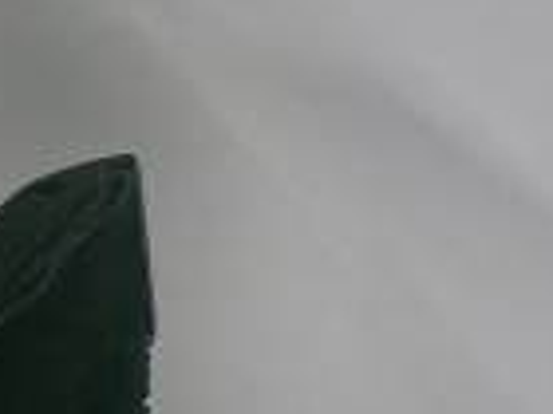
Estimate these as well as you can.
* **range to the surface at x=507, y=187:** 28 cm.
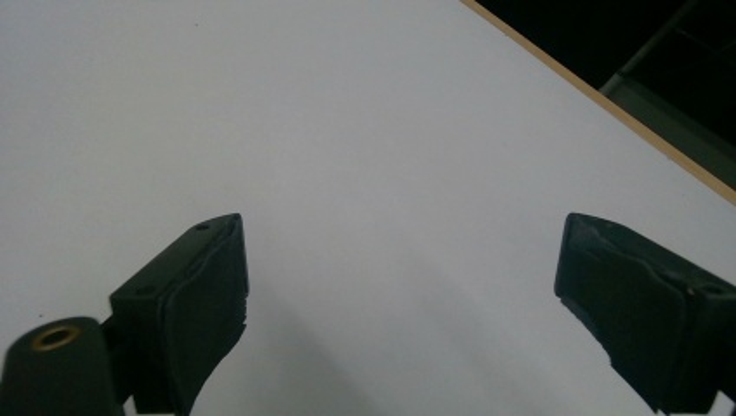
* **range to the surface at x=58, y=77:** 17 cm.
